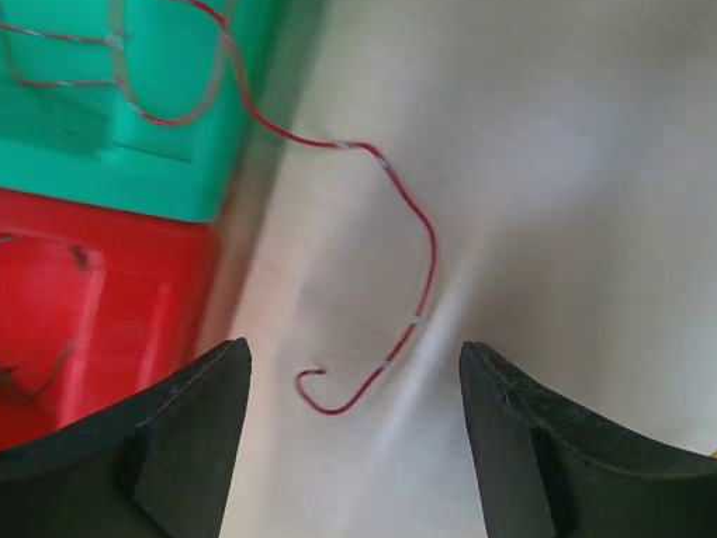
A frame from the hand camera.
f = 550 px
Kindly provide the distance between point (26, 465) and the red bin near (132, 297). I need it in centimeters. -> 9cm.
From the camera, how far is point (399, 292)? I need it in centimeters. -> 16cm.
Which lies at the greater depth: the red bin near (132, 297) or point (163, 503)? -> The red bin near (132, 297).
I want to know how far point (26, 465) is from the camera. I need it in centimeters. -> 7cm.
